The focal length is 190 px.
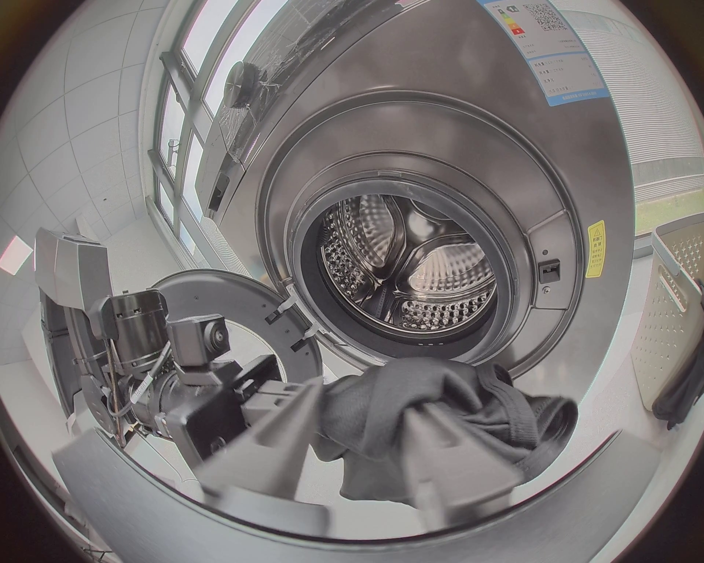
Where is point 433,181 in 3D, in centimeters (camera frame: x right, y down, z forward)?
(7.0, -8.5, 14.4)

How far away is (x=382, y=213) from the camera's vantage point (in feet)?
1.602

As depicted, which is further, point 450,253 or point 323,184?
point 450,253

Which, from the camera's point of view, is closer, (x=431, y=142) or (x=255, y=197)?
(x=431, y=142)

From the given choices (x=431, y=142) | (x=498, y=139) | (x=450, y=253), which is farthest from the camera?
(x=450, y=253)

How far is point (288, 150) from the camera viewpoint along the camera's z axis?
0.182m

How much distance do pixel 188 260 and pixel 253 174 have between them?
3720 millimetres

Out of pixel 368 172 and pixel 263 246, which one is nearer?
pixel 368 172

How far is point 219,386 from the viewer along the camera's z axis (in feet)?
0.284

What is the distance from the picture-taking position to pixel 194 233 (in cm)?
202.5

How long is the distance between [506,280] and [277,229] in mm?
304

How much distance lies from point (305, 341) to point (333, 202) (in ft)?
0.906

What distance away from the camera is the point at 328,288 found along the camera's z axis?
0.388 m

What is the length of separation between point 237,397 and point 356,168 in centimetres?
20.9

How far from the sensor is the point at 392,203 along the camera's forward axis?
45.5 cm

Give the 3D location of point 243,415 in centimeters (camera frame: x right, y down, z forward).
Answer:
(-6.2, 7.7, 8.5)

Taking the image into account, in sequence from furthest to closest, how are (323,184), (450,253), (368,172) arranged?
(450,253)
(323,184)
(368,172)

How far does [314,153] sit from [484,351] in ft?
1.055

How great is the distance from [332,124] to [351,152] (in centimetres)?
3.3

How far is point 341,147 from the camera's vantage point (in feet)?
0.527

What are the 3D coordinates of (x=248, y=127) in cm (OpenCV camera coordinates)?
(-12.4, -18.5, 17.1)

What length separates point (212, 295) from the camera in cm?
28.5

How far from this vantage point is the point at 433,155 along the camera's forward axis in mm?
133
